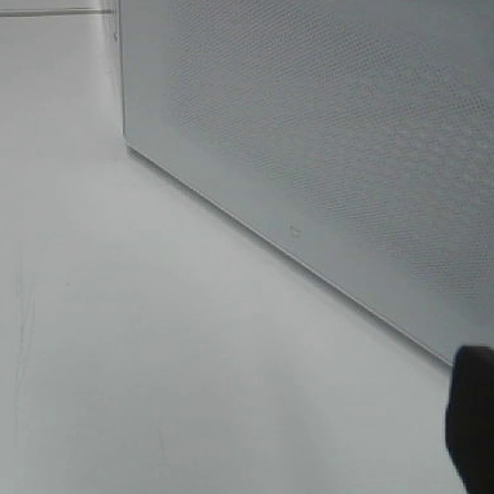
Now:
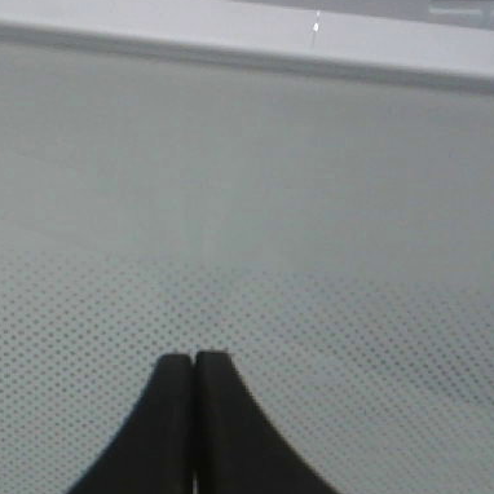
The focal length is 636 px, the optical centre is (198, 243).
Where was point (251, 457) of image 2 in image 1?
on the gripper
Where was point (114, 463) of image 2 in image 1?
on the gripper
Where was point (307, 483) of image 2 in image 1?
on the gripper
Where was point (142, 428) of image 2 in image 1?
on the gripper
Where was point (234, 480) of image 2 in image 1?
on the gripper
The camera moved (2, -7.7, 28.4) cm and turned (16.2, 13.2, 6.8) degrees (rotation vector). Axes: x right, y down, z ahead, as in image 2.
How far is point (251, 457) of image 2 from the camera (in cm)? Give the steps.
Same point in image 1: it moves with the camera, so can't triangulate
Depth ≈ 8.2 cm
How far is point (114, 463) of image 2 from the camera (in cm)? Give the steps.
Same point in image 1: it moves with the camera, so can't triangulate
Depth ≈ 8.2 cm
